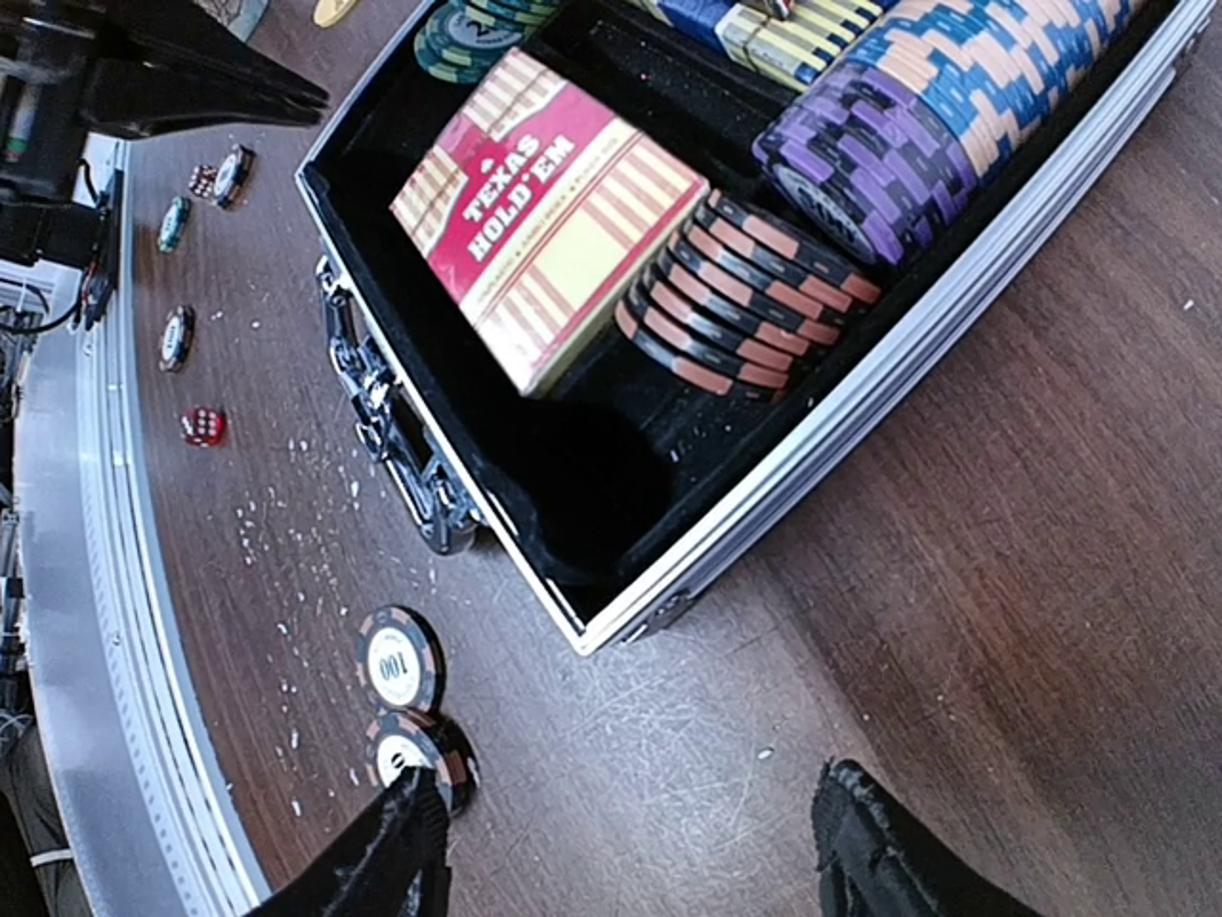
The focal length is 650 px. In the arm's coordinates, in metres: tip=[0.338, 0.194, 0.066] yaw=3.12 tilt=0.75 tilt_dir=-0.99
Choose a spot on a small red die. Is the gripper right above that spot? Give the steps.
Small red die: at (201, 425)
Where the gripper would land: (742, 726)
Offset right in the picture ~ -0.258 m
Offset up in the picture ~ 0.103 m
Picture right, in the arm's axes = (cos(yaw), sin(yaw)) = (cos(3.12), sin(3.12)) = (-1.000, 0.022)
Picture up, in the arm's axes = (-sin(yaw), cos(yaw)) = (-0.022, -1.000)
Move = offset right * picture right + offset up * picture up = -0.258 * (-1.000, 0.022) + 0.103 * (-0.022, -1.000) = (0.256, -0.109) m
New position = tip + move = (0.338, 0.194) + (0.256, -0.109) = (0.594, 0.085) m
Length of the move = sqrt(0.256**2 + (-0.109)**2) = 0.278 m
Lined up (within 0.02 m)? 0.278 >= 0.02, so no
